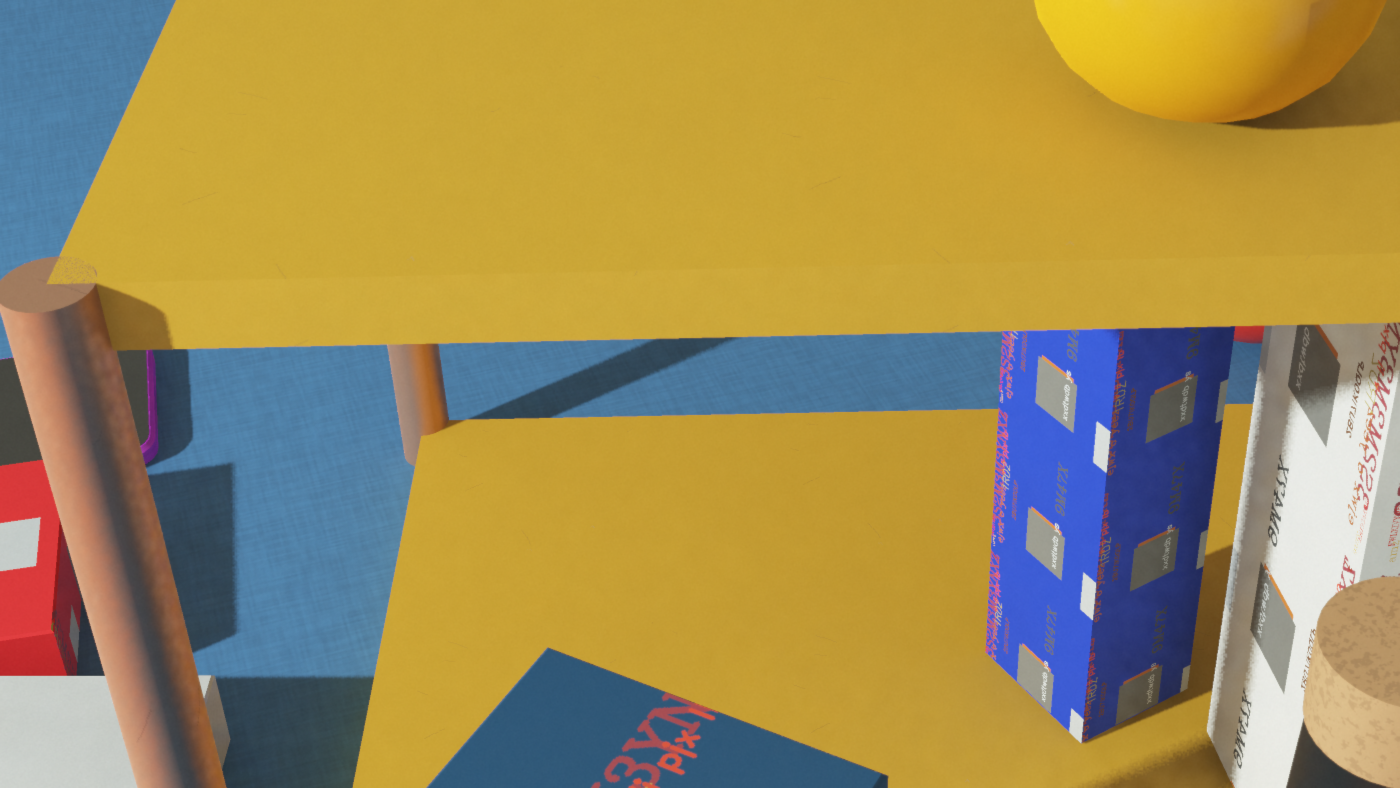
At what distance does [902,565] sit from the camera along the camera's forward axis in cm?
67.6

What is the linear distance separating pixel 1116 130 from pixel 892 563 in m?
0.302

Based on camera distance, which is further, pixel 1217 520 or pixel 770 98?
pixel 1217 520

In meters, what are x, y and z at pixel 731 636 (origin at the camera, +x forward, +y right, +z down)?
(0.654, 0.009, 0.073)

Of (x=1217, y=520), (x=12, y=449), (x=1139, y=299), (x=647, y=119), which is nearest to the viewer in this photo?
(x=1139, y=299)

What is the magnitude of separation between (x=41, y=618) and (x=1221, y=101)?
1.361 ft

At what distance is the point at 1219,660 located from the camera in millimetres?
596

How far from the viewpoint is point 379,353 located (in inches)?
31.55

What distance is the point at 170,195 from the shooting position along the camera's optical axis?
1.273ft

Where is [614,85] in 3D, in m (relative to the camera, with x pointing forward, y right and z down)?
(0.413, -0.016, -0.059)

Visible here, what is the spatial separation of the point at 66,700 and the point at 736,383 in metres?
0.265

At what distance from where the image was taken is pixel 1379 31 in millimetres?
418

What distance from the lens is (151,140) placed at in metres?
0.404

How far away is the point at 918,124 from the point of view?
39.7cm

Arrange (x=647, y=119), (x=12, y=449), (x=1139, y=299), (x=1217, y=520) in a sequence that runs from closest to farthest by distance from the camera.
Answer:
(x=1139, y=299), (x=647, y=119), (x=1217, y=520), (x=12, y=449)

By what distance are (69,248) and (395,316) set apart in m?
0.059

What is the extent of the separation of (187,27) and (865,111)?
0.462 ft

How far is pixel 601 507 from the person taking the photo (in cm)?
70.5

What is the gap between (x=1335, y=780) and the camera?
341mm

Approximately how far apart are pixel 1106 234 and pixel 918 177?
0.036 m

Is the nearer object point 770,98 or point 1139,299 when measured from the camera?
point 1139,299

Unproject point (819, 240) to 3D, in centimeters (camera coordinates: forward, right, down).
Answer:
(36.8, 2.0, -2.6)

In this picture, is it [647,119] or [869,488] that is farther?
[869,488]
